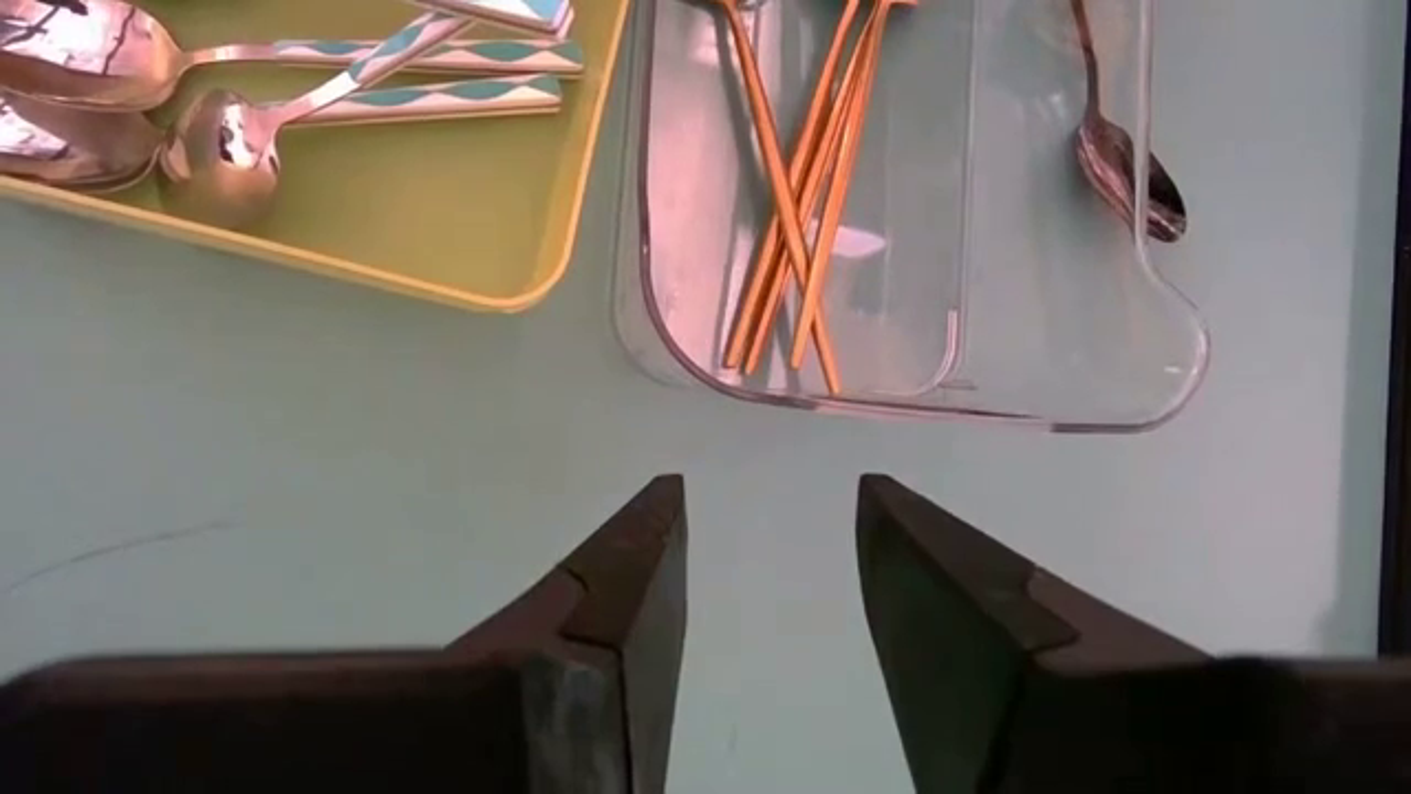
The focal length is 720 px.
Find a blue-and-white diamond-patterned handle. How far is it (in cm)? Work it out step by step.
Location: (525, 95)
Opposite edges: (326, 107), (561, 92)
Size in pixels = √((561 − 326)² + (107 − 92)²) = 235 px
Real size ≈ 7.6 cm
Distance from the camera = focal length × real size ÷ size in pixels = 720 × 7.6 ÷ 235 = 23.3 cm
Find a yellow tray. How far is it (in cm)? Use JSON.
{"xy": [428, 208], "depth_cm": 24.5}
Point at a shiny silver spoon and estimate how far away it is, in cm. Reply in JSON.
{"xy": [1105, 142], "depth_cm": 33.7}
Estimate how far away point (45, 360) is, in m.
0.21
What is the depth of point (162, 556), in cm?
21.6
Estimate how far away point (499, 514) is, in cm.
24.5
